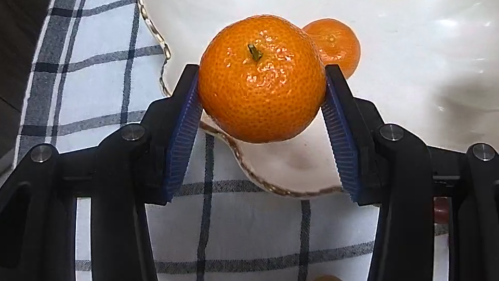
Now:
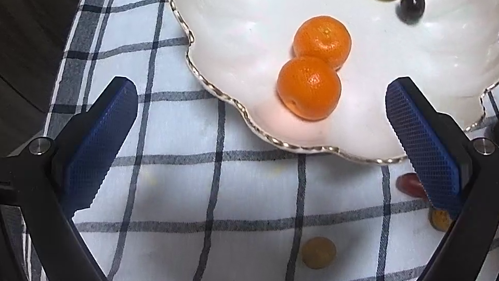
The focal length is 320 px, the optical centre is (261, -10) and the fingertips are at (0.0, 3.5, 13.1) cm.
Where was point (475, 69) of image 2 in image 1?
out of view
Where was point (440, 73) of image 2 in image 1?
[459, 79]
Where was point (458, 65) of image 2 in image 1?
[481, 70]
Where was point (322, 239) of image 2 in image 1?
[330, 277]
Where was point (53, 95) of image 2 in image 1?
[22, 115]
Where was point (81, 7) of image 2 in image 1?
[50, 11]
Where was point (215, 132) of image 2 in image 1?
[202, 159]
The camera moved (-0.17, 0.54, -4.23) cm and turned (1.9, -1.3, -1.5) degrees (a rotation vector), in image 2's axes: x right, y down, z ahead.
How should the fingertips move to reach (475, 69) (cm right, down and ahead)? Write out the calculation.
In image 1: out of view, so can't triangulate
Estimated depth ≈ 20.6 cm
Right of the camera ≈ 16.9 cm
Down from the camera ≈ 6.2 cm
From the fingertips = (right, down, depth) - fingertips = (16.9, 6.2, 20.6) - (0.0, 3.5, 13.1) = (16.9, 2.7, 7.5) cm
Between the fingers? no
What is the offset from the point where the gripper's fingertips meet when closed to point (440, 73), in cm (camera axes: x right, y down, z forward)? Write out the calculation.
In image 1: (459, 79)
Lens distortion: too large to triangulate
Estimated depth ≈ 23.4 cm
Right of the camera ≈ 15.1 cm
Down from the camera ≈ 6.9 cm
From the fingertips = (right, down, depth) - fingertips = (15.1, 6.9, 23.4) - (0.0, 3.5, 13.1) = (15.1, 3.4, 10.3) cm
Between the fingers? no
